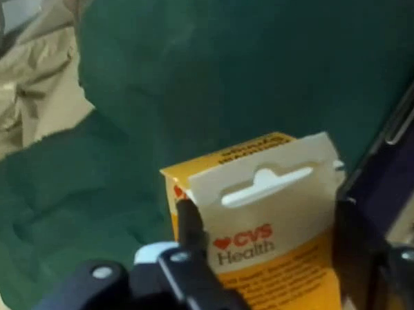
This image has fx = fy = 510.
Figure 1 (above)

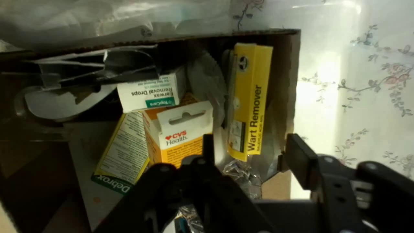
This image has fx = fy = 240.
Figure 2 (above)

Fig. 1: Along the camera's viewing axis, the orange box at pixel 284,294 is 16.6 cm out.
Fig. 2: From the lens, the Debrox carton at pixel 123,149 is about 24.2 cm away.
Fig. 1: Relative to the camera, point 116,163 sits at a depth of 31.0 cm.
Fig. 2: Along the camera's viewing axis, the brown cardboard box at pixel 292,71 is 17.6 cm out.
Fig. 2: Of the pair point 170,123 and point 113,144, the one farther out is point 113,144.
